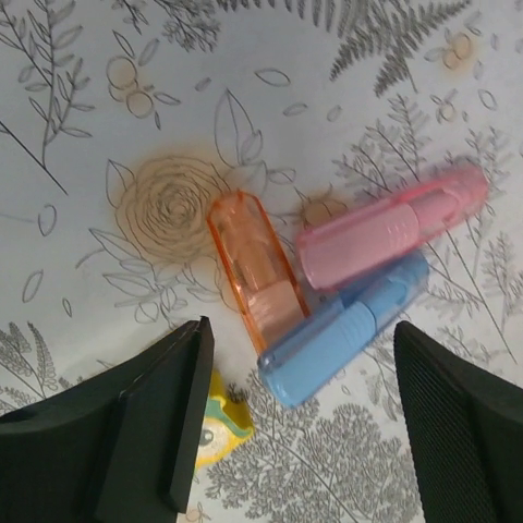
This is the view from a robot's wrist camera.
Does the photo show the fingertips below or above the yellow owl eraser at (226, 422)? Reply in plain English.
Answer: The fingertips appear above the yellow owl eraser at (226, 422) in the photo.
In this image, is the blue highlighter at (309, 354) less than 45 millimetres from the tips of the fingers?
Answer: yes
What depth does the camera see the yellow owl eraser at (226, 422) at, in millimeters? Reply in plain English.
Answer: About 186 millimetres from the camera.
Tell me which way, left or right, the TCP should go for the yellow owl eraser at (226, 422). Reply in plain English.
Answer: From what I can see, left.
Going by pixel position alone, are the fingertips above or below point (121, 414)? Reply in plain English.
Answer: The fingertips appear above point (121, 414) in the frame.
